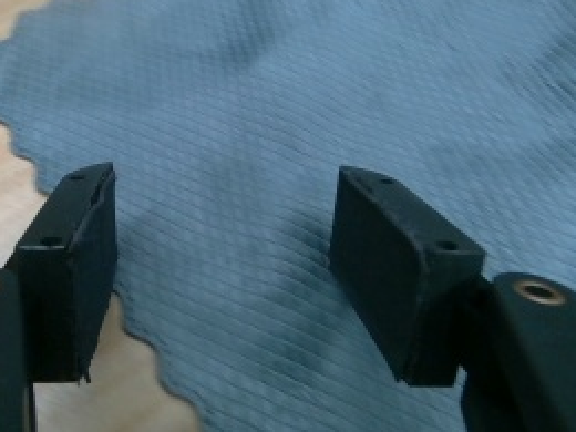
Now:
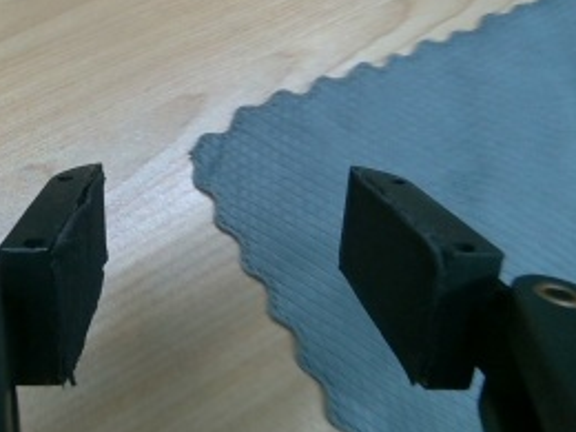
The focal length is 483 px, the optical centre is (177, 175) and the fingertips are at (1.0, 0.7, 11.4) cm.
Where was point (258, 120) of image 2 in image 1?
[38, 27]
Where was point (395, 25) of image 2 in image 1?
out of view
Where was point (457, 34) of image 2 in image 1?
out of view
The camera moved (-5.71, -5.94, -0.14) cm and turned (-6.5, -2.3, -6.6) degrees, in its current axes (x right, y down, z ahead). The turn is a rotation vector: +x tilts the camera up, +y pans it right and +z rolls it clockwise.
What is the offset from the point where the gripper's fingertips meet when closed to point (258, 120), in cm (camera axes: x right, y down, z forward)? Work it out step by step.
Match in image 1: (38, 27)
Lens distortion: small
Without the rotation = (38, 27) rotated by (6.5, 2.3, 6.6) degrees = (75, -48)
Shift in x = 75 − 258 = -183 px
Pixels from centre = 75 − 177 = -102 px
Depth = (focal length × move right − pixels from centre × move ahead) ÷ shift = (483 × (-5.71) − (-102) × (-0.14)) ÷ (-183) = (-2757.93 − 14.28) ÷ (-183) = -2772.21 ÷ (-183) = 15.1 cm
Right of the camera = (x − centre x) × depth ÷ focal length = (258 − 177) × 15.1 ÷ 483 = 2.5 cm
Down from the camera = (y − centre y) × depth ÷ focal length = (120 − 175) × 15.1 ÷ 483 = -1.7 cm
Offset = (right, down, depth) − fingertips = (2.5, -1.7, 15.1) − (1.0, 0.7, 11.4) = (1.5, -2.4, 3.7) cm
Between the fingers? no
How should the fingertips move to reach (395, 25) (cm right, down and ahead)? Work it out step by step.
Match in image 1: out of view, so can't triangulate
Estimated depth ≈ 16.3 cm
Right of the camera = (x − centre x) × depth ÷ focal length = (395 − 177) × 16.3 ÷ 483 = 7.4 cm
Down from the camera = (y − centre y) × depth ÷ focal length = (25 − 175) × 16.3 ÷ 483 = -5.1 cm
Offset = (right, down, depth) − fingertips = (7.4, -5.1, 16.3) − (1.0, 0.7, 11.4) = (6.4, -5.8, 4.9) cm
Between the fingers? no
